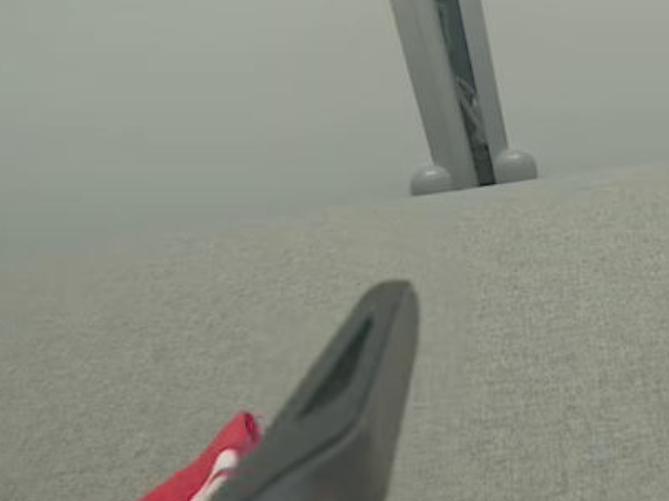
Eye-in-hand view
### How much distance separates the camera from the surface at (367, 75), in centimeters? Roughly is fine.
approximately 71 centimeters

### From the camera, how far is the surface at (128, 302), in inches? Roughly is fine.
approximately 17 inches

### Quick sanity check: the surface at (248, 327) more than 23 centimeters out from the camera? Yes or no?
yes

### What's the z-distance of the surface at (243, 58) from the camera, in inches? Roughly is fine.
approximately 29 inches

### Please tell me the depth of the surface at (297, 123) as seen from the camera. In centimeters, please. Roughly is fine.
approximately 75 centimeters

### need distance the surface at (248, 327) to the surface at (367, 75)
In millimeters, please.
approximately 392 millimeters

